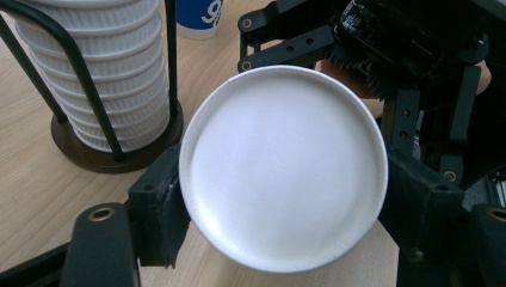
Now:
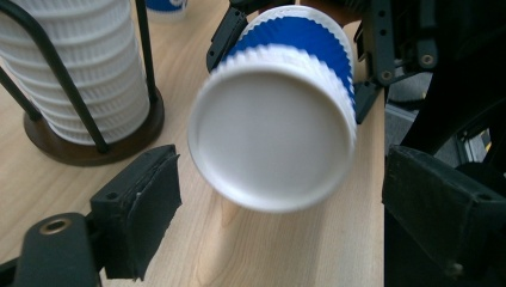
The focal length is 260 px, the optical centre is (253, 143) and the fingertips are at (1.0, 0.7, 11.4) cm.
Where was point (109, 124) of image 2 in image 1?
[127, 135]
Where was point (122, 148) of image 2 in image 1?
[137, 159]
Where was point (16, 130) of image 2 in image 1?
[43, 131]
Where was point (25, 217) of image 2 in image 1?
[37, 216]
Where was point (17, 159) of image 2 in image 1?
[40, 158]
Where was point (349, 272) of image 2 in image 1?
out of view
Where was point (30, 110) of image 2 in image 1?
[58, 114]
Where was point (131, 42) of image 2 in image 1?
[158, 58]
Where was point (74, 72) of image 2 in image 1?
[100, 84]
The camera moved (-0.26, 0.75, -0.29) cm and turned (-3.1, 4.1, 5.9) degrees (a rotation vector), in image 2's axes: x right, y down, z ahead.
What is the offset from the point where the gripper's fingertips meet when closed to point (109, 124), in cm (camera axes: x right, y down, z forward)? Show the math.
In image 1: (127, 135)
Lens distortion: small, but there's too little parallax to triangulate reliably
Depth by eye ≈ 19.3 cm
Right of the camera = (x - centre x) × depth / focal length = (109 - 253) × 19.3 / 260 = -10.7 cm
Down from the camera = (y - centre y) × depth / focal length = (124 - 143) × 19.3 / 260 = -1.4 cm
Offset = (right, down, depth) - fingertips = (-10.7, -1.4, 19.3) - (1.0, 0.7, 11.4) = (-11.7, -2.1, 7.9) cm
If I closed now, would that point be between the fingertips? no
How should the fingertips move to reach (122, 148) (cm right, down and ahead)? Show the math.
In image 1: (137, 159)
Lens distortion: small
Corrected for the turn = (137, 159) rotated by (3.1, -4.1, -5.9) degrees = (116, 158)
Shift in y = 158 - 148 = 10 px
Pixels from centre = 158 - 143 = 15 px
Depth = (focal length × move down - pixels from centre × move ahead) / shift = (260 × 0.75 - 15 × (-0.29)) / 10 = (195 - (-4.35)) / 10 = 199.35 / 10 = 19.9 cm
Right of the camera = (x - centre x) × depth / focal length = (122 - 253) × 19.9 / 260 = -10.0 cm
Down from the camera = (y - centre y) × depth / focal length = (148 - 143) × 19.9 / 260 = 0.4 cm
Offset = (right, down, depth) - fingertips = (-10.0, 0.4, 19.9) - (1.0, 0.7, 11.4) = (-11.0, -0.3, 8.5) cm
If I closed now, would that point be between the fingertips? no
